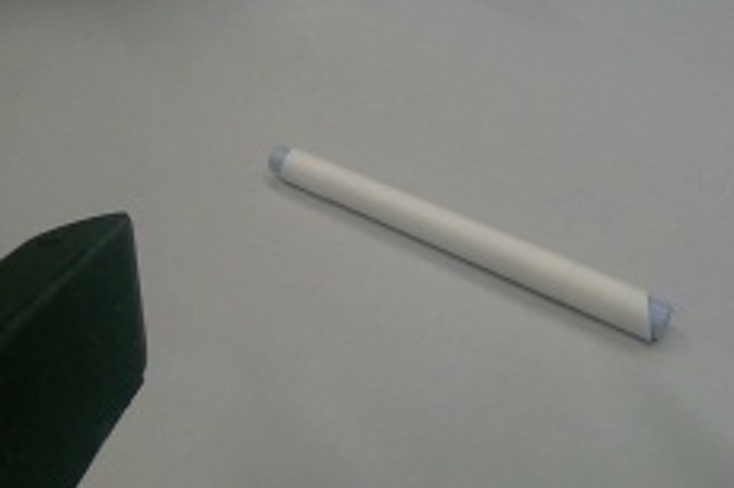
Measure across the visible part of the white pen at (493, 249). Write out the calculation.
Real size ≈ 14.5 cm
Edges: (272, 152), (666, 325)
Size in pixels = √((666 − 272)² + (325 − 152)²) = 430 px
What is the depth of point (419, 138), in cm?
28.2
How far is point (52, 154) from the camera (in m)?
0.28
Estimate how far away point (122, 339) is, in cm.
8.5
